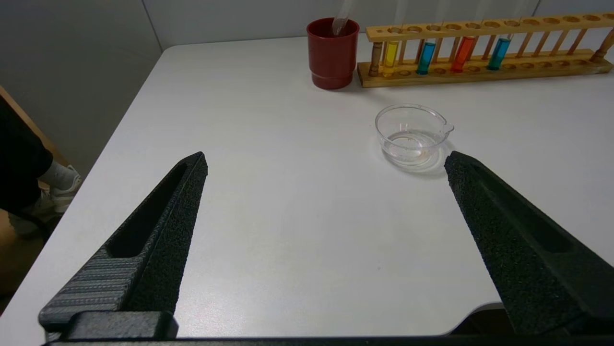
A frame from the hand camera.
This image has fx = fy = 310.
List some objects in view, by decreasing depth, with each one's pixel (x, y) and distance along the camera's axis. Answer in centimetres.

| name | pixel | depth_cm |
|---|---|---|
| wooden test tube rack | [549, 49] | 53.7 |
| test tube | [390, 53] | 48.7 |
| test tube | [429, 49] | 47.7 |
| dark red cup | [332, 59] | 47.6 |
| test tube | [464, 52] | 47.1 |
| test tube | [502, 45] | 46.9 |
| clear glass bowl | [409, 135] | 41.5 |

